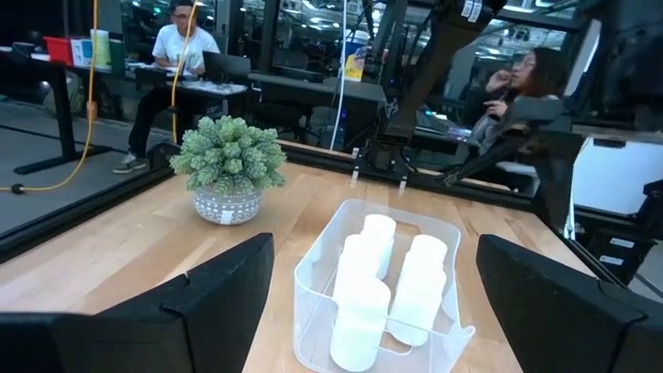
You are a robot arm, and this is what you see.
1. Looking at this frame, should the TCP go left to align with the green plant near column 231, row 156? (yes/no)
yes
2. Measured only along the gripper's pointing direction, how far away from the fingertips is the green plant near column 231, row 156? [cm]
That'd be 30.5 cm.
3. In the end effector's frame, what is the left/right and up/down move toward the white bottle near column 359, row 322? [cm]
Move the gripper 0.9 cm to the right and 13.1 cm down.
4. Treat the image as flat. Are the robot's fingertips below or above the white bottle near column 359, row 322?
The robot's fingertips appear above the white bottle near column 359, row 322 in the image.
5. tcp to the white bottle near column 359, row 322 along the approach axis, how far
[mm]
113 mm.
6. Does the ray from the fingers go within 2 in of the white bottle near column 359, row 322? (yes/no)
no
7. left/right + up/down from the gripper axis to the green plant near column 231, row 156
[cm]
In gripper coordinates, pointing the fingers straight at the green plant near column 231, row 156 calls for a shift of 13.8 cm to the left and 4.8 cm down.
